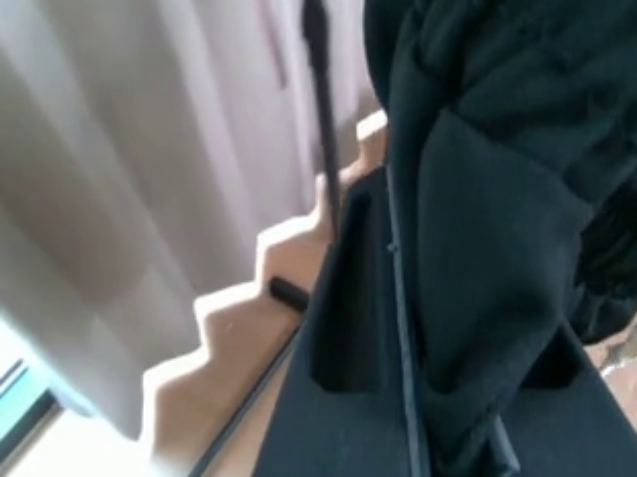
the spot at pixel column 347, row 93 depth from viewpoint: 127.8 centimetres
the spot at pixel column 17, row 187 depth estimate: 81.7 centimetres
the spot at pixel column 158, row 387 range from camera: 127.6 centimetres
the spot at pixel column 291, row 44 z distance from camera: 108.4 centimetres
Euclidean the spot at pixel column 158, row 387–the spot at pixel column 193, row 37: 67.3 centimetres
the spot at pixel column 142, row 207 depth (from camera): 101.7 centimetres
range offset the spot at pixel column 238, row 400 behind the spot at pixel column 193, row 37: 44.8 centimetres
